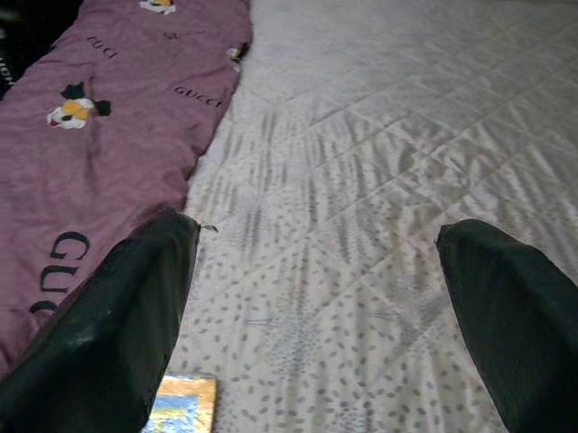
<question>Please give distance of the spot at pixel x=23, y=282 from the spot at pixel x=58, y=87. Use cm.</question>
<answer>46.6 cm</answer>
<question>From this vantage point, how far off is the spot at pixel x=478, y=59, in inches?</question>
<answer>34.5 in</answer>
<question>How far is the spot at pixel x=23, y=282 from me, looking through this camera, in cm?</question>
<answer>41.2 cm</answer>
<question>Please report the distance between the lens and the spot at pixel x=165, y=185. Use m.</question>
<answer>0.530 m</answer>
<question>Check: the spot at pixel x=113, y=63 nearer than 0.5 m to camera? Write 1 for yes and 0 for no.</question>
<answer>0</answer>
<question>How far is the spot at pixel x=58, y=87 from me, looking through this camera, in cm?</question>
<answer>71.4 cm</answer>
